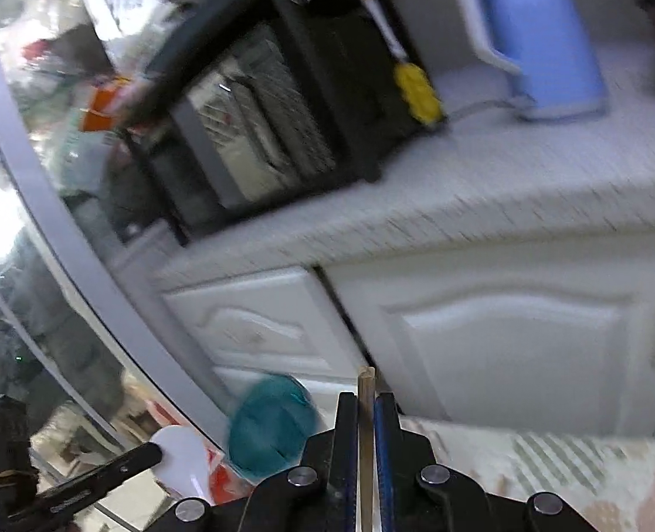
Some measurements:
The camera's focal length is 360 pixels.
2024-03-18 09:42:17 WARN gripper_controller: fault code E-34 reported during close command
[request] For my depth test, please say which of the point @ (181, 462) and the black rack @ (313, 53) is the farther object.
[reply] The black rack
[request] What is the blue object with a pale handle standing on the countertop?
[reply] A kettle or jug.
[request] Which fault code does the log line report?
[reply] The log line reports fault code E-34.
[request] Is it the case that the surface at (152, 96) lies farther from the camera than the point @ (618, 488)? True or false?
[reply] True
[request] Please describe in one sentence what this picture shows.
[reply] The picture shows a tilted, slightly blurred view of a kitchen with white cabinets, a light countertop holding a black appliance and a blue kettle, and a dark gripper gripping a thin upright piece at the bottom.
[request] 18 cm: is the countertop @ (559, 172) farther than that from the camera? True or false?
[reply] True
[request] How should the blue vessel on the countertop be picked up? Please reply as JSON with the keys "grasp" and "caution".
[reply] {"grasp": "Hold it by its pale handle and keep it upright.", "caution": "It may contain hot liquid, so move it slowly."}
